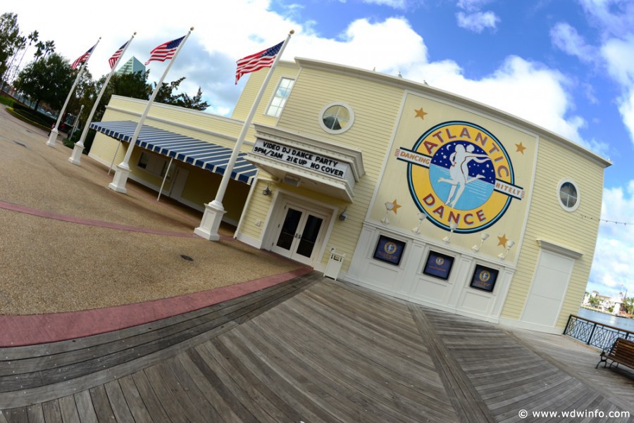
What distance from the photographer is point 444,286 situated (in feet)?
38.2

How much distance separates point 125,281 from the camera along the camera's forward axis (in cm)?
469

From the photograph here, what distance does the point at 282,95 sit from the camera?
577 inches

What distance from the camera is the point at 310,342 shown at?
197 inches

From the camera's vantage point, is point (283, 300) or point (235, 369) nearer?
point (235, 369)

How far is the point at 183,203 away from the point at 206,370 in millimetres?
16681

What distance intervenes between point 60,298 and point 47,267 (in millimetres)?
969

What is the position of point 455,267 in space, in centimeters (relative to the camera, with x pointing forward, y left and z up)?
(1170, -545, -222)

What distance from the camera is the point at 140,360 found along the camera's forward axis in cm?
310

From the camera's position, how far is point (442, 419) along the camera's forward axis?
3855 millimetres

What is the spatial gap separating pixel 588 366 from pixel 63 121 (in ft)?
192

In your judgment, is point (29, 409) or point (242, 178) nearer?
point (29, 409)

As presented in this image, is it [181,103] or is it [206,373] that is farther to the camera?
[181,103]

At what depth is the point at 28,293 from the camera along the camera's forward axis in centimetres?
345

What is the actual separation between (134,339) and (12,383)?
1.14 m

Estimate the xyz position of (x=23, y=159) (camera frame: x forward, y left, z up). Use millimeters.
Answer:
(10844, 10720, 1905)

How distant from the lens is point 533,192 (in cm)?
1235

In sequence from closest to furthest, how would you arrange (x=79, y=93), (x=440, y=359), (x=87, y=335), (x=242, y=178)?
1. (x=87, y=335)
2. (x=440, y=359)
3. (x=242, y=178)
4. (x=79, y=93)

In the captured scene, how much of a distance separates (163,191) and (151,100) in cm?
720

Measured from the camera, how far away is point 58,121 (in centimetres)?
1902

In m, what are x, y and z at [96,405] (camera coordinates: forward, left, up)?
(2.39, 1.77, -1.56)

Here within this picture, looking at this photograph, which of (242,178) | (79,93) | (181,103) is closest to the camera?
(242,178)

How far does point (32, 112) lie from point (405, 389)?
5649cm
